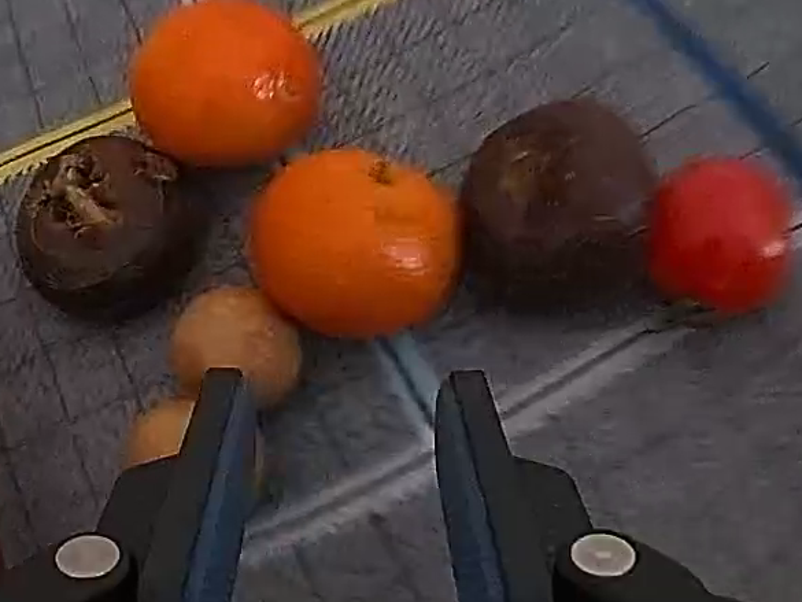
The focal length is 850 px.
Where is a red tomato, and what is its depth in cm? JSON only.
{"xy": [721, 217], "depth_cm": 14.5}
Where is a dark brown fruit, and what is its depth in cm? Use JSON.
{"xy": [113, 210], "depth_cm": 16.4}
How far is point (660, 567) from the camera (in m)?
0.072
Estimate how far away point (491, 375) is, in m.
0.162
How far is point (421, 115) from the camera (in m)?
0.196
